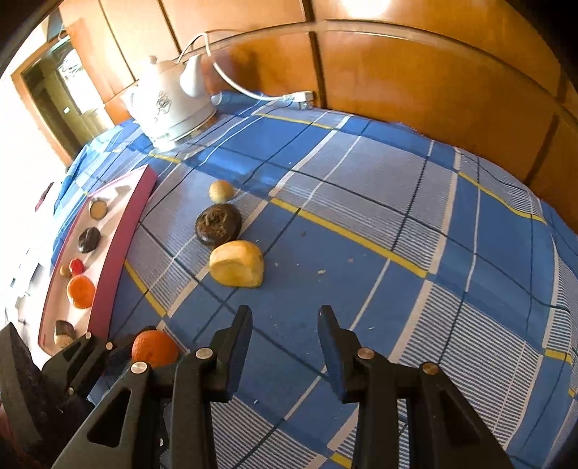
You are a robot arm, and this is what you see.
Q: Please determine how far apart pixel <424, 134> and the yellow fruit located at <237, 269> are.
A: Around 33.5cm.
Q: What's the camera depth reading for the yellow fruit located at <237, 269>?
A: Depth: 16.8cm.
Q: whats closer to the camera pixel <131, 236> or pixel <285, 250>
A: Pixel <285, 250>, it seems.
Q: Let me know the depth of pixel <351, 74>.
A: Maybe 25.2cm.
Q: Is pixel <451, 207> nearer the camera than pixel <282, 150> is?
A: yes
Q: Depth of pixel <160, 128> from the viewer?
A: Close to 30.7cm.
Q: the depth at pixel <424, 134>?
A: Roughly 25.9cm from the viewpoint.
